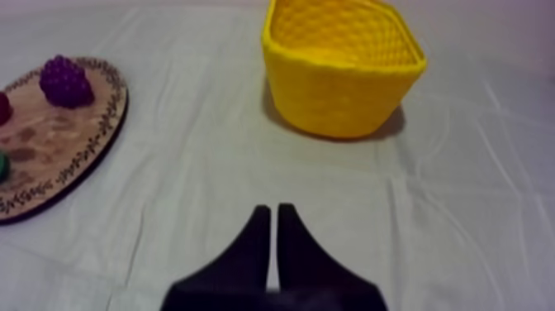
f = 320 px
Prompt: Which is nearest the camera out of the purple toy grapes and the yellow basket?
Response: yellow basket

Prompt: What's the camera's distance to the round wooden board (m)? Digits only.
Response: 0.316

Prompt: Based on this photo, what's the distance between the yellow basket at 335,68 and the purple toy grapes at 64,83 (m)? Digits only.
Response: 0.343

